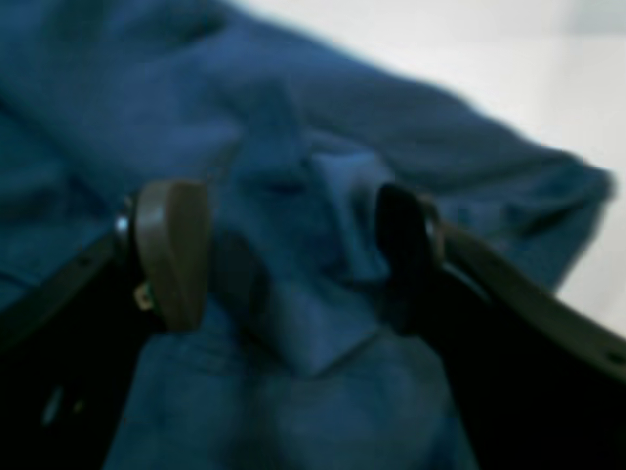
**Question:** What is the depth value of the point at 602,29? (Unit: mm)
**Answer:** 196 mm.

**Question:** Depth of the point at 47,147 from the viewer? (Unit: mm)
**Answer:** 123 mm.

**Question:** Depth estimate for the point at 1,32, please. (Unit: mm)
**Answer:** 105 mm.

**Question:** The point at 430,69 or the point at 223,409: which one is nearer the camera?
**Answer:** The point at 223,409.

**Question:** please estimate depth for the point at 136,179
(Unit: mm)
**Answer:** 118 mm.

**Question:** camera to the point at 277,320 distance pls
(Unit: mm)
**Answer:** 137 mm.

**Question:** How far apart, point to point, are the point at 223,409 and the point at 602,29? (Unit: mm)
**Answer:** 269 mm.

